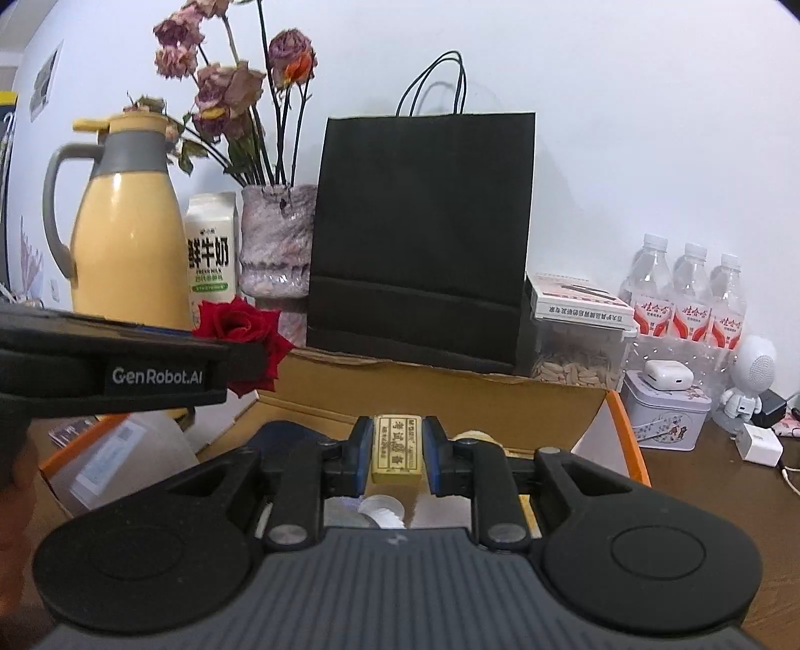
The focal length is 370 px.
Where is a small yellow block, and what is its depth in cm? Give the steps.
Position in the image: (396, 446)
Edge pixels: (396, 483), (399, 414)
Span in pixels = sqrt((399 - 396)^2 + (483 - 414)^2) = 69 px
Real span: about 2.3 cm
Distance from the camera = focal length * real span / span in pixels = 370 * 2.3 / 69 = 12.3 cm
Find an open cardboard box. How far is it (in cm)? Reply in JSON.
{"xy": [440, 388], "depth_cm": 28.3}
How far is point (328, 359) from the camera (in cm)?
30.3
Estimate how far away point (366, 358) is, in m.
0.293
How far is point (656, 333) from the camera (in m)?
0.375
